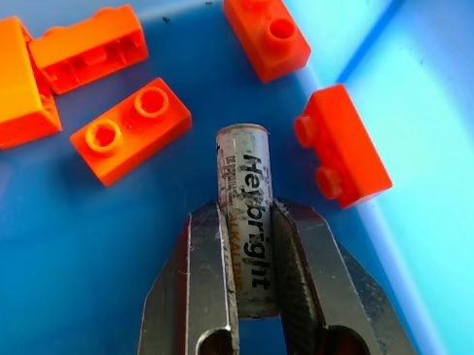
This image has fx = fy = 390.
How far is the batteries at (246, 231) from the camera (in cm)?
9.6
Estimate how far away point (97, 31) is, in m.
0.12
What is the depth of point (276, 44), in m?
0.12
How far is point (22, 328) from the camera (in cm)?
10.2
